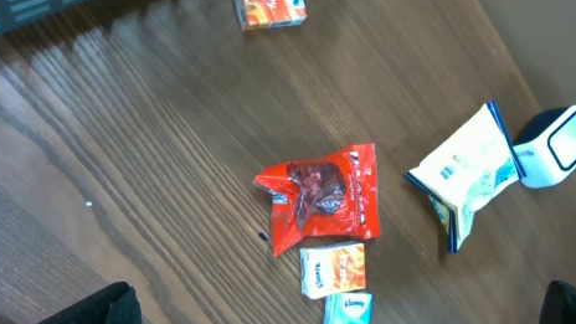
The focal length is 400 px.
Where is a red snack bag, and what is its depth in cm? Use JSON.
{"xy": [324, 189], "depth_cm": 42.6}
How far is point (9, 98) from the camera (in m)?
0.334
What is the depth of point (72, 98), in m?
0.357
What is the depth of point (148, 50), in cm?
39.4
